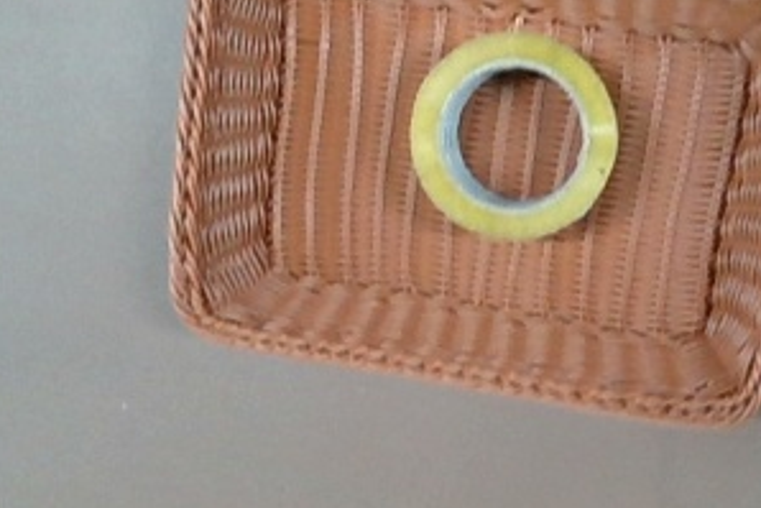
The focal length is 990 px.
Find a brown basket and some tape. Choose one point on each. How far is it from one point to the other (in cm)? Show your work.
Brown basket: at (312, 246), depth ≈ 61.3 cm
Tape: at (483, 210), depth ≈ 54.9 cm
Difference in the image plane ≈ 10.9 cm
Depth difference = 61.3 − 54.9 = 6.4 cm
Distance = √(difference in the image plane² + depth difference²) = √(10.9² + 6.4²) = 12.6 cm
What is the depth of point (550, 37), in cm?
57.5
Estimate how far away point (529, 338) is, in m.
0.588
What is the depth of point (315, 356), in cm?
56.4
